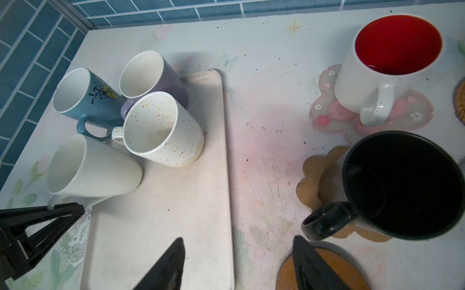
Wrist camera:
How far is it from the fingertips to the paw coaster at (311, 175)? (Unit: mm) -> 189
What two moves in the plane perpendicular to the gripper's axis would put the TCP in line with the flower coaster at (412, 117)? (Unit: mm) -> 251 to the right, then 24 up
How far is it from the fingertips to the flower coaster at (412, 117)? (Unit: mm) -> 302
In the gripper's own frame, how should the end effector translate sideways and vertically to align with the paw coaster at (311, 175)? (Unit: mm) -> 114 to the right, then 53 down
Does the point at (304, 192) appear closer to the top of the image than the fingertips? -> yes
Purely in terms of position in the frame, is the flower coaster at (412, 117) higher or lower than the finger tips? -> higher
